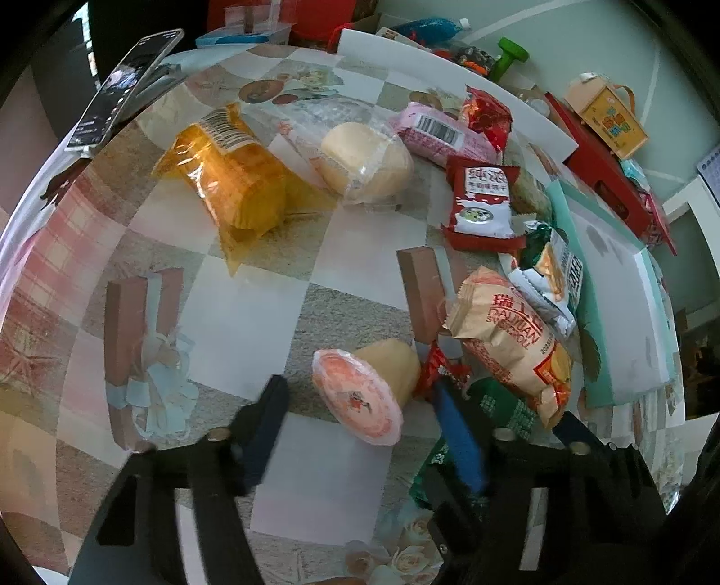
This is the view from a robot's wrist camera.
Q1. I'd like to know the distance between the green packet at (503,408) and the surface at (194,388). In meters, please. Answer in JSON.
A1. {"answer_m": 0.153}

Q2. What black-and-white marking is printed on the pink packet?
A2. A barcode

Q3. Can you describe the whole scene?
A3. A table with a patterned cloth holds an assortment of wrapped snacks, including a pale bun in clear plastic and a small cup with a pink lid. A phone stands at the far left edge, and more clutter is visible in the background. Dark gripper fingers reach in from the bottom of the view.

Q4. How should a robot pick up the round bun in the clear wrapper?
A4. Grip it gently around the sides so the soft bun isn't squashed.

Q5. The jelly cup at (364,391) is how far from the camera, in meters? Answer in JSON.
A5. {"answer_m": 0.099}

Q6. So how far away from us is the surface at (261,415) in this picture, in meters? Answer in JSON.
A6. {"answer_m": 0.086}

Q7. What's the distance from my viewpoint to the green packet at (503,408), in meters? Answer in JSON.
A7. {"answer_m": 0.120}

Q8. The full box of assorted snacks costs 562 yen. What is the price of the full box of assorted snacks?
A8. 562 yen

